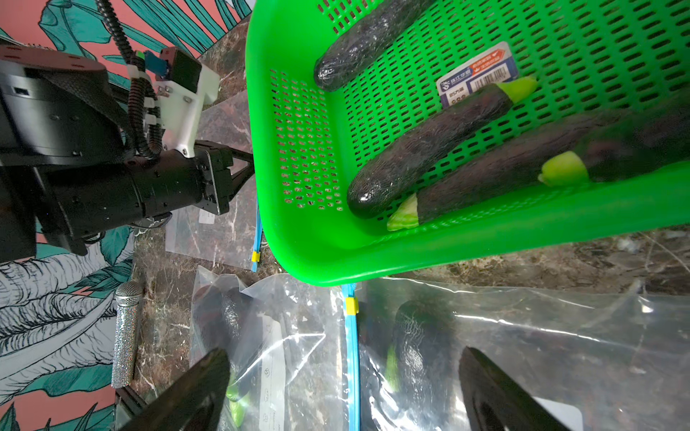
<question>If we only count the gripper's forward direction, how far is the green basket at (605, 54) from the fingertips?</question>
<answer>5.0 inches</answer>
<question>From the jaws, how far left or right is the green basket?</question>
<answer>right 6.8 inches</answer>
<question>Quick one: gripper-relative move to the eggplant at (391, 172), all three components?</question>
<answer>right 1.5 inches, then up 1.3 inches, then forward 5.2 inches</answer>
